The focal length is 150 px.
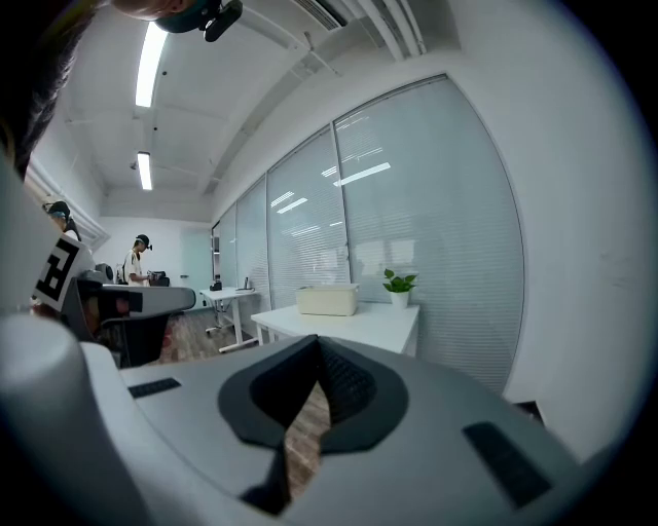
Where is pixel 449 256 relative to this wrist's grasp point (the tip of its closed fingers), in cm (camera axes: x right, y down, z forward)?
(71.3, -8.5, 61.8)

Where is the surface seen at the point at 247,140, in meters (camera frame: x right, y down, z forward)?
(-1.452, -2.339, 2.343)

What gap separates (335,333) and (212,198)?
504.5cm

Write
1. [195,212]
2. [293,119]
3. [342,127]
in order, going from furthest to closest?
[195,212]
[293,119]
[342,127]

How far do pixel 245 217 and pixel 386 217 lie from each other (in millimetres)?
2166

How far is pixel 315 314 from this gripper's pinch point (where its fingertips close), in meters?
0.770

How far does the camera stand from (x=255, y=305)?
2083 mm

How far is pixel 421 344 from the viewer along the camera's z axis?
81.1cm

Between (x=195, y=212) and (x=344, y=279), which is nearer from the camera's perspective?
(x=344, y=279)

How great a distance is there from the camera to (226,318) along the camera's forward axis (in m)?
2.951

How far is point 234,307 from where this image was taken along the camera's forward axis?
1819 mm

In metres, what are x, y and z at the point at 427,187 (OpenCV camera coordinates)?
(0.626, -0.450, 0.778)

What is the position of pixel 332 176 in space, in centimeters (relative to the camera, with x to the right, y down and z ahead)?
(8.0, -72.8, 121.2)

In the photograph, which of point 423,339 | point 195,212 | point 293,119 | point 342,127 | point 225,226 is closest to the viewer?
point 423,339

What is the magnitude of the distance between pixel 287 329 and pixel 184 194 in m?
4.864

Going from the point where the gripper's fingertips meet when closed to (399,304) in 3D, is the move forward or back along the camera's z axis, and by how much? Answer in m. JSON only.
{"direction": "forward", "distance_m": 0.685}

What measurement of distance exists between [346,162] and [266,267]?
144.2 centimetres

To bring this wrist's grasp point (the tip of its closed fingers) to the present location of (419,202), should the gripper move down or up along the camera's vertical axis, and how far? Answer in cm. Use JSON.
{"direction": "up", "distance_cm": 41.1}

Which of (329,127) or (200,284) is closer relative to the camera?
(329,127)

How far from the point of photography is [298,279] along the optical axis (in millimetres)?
1486

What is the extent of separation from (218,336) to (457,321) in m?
2.965

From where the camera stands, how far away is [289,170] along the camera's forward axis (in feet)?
5.199

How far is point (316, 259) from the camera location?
4.389 ft

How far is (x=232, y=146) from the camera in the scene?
7.792ft

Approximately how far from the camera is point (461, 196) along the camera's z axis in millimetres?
661

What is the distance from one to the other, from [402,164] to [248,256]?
7.184 ft

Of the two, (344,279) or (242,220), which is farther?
(242,220)
